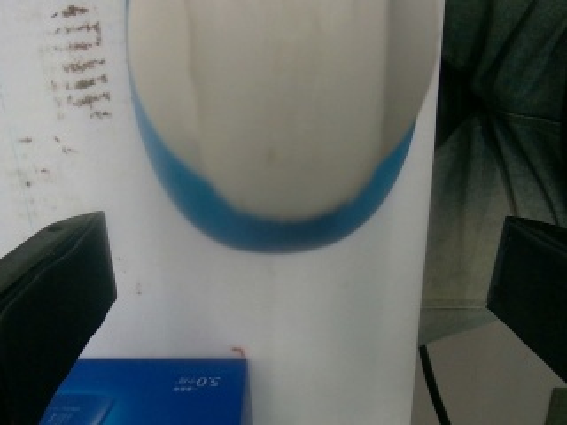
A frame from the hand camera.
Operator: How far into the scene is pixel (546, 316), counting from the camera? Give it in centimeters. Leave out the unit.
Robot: 7.9
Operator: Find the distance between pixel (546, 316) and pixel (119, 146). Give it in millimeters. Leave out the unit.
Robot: 260
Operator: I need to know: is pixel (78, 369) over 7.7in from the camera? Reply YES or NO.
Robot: YES
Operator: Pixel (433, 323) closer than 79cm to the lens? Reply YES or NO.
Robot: YES
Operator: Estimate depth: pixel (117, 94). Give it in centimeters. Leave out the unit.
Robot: 25.6
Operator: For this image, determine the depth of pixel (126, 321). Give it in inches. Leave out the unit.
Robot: 11.9
